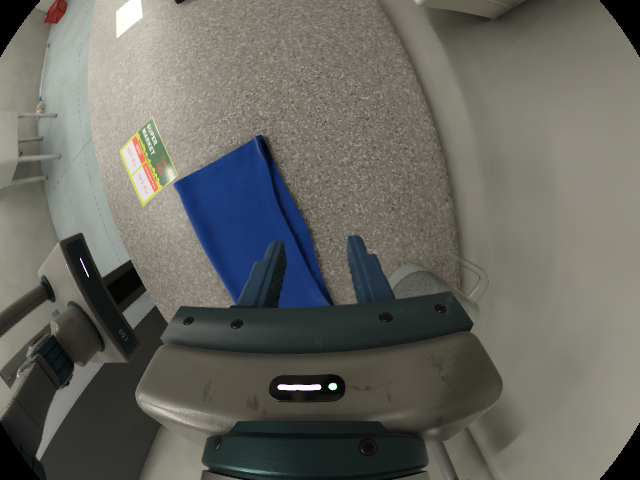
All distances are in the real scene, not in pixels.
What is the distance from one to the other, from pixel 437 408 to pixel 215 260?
35.2cm

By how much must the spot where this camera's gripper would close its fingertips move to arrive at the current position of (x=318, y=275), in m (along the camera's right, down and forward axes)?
(0.000, 0.050, 0.193)

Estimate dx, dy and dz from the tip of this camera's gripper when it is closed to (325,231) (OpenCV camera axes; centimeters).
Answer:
(1.1, -2.0, 17.7)

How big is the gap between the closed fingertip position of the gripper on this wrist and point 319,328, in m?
0.100

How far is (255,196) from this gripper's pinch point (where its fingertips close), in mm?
186

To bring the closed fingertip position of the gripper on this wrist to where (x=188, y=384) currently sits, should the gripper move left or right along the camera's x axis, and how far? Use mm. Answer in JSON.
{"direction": "left", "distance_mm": 34}

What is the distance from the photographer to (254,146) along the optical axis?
286mm

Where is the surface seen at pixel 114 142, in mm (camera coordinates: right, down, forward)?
(-392, -186, 264)

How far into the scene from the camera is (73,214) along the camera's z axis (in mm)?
1100

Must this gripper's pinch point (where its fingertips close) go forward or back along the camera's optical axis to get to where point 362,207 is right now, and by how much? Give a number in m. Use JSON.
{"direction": "forward", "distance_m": 0.168}

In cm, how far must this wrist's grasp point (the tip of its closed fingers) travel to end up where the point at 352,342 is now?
10.7

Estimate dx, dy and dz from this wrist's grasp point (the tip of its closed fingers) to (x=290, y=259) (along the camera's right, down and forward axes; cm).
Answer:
(-4.3, 2.3, 17.6)

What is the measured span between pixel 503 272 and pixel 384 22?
0.446 m

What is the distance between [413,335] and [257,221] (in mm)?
294

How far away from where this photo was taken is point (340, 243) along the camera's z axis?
1.140 feet

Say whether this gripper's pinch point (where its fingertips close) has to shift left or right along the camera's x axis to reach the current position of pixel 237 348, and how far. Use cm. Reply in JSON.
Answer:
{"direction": "left", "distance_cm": 2.3}

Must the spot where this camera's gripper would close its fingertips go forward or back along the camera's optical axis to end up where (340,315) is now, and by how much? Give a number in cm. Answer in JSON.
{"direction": "back", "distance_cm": 9.3}

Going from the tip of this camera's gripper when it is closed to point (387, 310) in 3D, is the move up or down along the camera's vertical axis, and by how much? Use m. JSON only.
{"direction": "down", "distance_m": 0.017}

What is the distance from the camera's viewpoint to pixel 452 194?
0.332m

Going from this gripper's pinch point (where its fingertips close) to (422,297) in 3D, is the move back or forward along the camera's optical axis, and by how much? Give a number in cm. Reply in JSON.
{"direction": "back", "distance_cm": 9.0}
